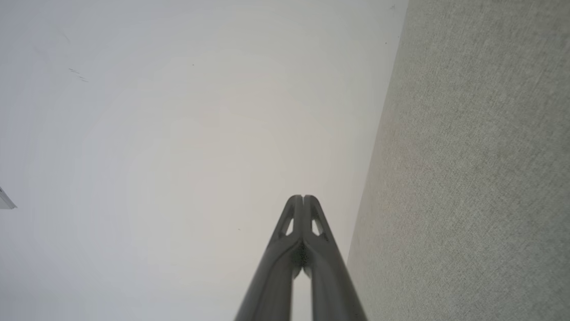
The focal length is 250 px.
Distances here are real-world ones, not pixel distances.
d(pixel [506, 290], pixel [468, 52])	15.7 cm
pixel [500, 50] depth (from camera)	14.1 cm
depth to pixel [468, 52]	16.9 cm
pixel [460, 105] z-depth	17.8 cm
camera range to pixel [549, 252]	11.3 cm
